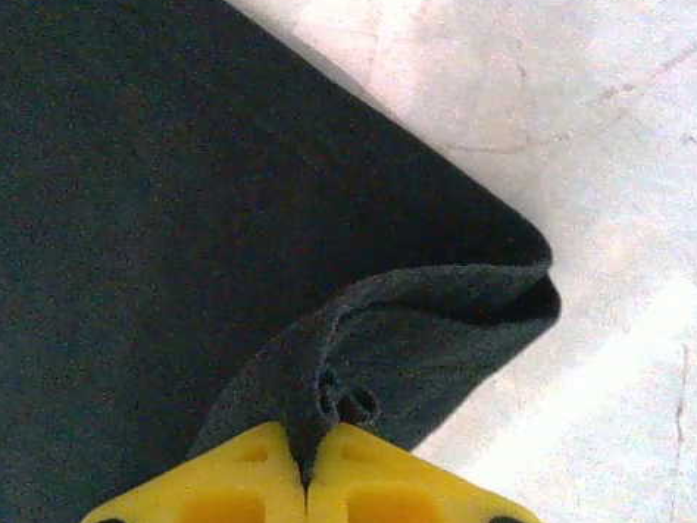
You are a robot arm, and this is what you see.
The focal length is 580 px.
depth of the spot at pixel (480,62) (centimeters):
14
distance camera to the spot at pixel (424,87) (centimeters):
14
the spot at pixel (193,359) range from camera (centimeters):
19
